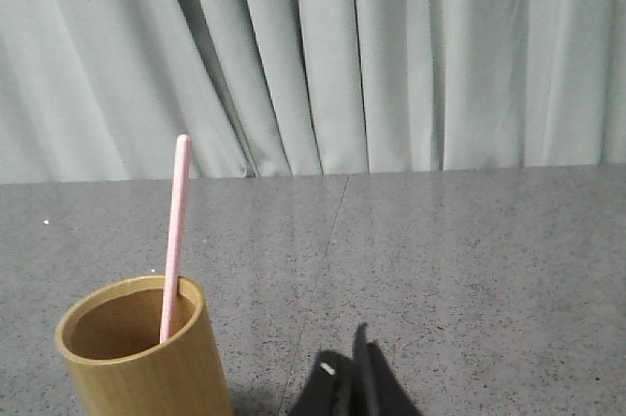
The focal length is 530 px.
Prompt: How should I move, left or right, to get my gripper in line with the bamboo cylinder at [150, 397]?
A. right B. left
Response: B.

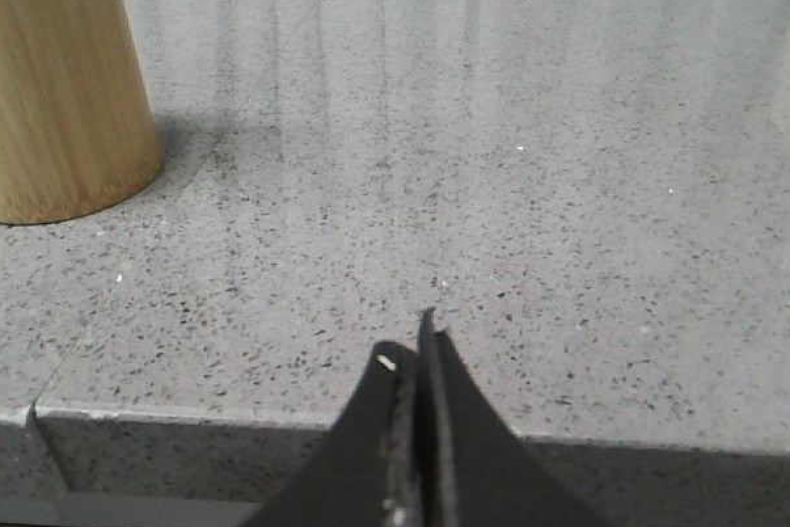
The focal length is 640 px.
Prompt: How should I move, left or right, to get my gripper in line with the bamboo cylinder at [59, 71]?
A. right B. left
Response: B.

